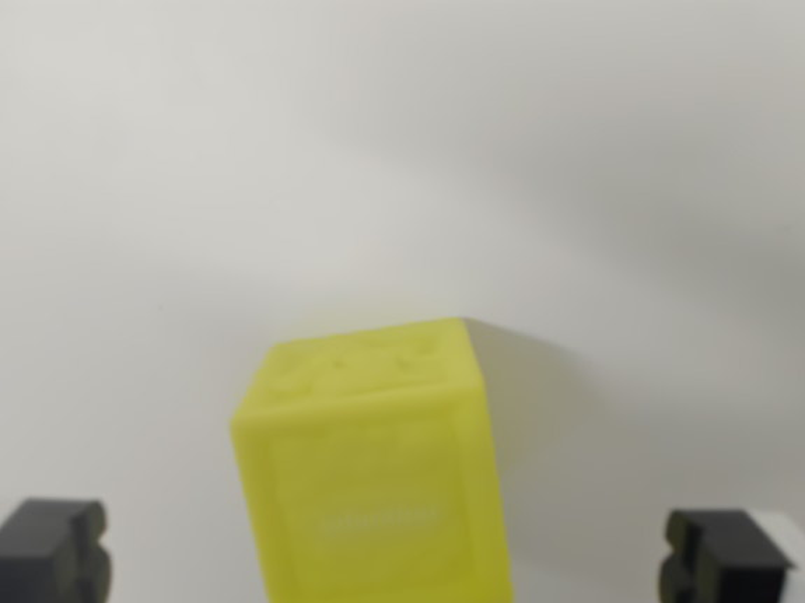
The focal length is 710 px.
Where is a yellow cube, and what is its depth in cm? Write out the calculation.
Position in the image: (360, 430)
Opposite edges: (247, 497), (495, 462)
Apparent size = √((495 − 247)² + (497 − 462)²) = 250 px
Real size ≈ 5.3 cm
Distance = focal length × real size ÷ apparent size = 710 × 5.3 ÷ 250 = 15.1 cm
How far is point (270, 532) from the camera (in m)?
0.151
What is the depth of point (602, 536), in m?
0.206
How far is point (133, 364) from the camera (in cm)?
19.3
